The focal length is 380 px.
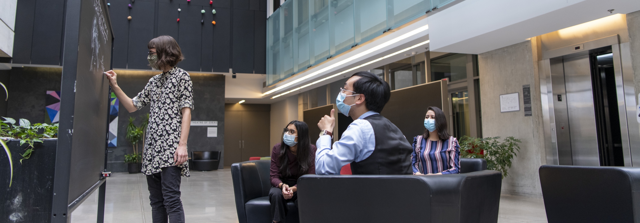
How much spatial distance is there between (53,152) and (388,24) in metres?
5.39

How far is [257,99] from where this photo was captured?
1485 cm

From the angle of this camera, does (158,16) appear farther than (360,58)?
Yes

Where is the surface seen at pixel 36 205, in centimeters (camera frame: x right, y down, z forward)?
(-131, 43, 176)

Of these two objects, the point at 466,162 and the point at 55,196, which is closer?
the point at 55,196

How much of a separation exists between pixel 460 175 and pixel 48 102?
1312cm

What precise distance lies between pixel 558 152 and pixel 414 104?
2844 millimetres

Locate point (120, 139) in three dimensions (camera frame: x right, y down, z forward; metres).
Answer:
(-6.38, 0.89, 12.24)

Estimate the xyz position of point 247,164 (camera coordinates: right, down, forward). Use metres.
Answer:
(-0.56, 0.40, 2.94)

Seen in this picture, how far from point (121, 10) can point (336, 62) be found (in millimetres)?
7416

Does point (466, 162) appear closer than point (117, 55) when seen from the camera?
Yes

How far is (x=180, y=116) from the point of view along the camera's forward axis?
2.29 metres

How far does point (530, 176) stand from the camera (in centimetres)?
537

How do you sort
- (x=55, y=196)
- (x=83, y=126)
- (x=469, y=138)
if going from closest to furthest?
(x=55, y=196)
(x=83, y=126)
(x=469, y=138)

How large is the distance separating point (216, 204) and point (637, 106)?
5216mm

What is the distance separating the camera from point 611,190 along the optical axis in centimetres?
176

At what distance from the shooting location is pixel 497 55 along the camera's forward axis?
19.4 feet

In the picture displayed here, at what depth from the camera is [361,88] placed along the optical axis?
1672 mm

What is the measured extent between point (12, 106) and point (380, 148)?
43.2ft

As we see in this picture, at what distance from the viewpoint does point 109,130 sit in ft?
40.2

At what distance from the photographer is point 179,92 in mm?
2270

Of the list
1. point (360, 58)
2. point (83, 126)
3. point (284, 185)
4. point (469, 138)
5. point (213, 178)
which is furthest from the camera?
point (213, 178)

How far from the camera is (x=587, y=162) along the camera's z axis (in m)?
5.28
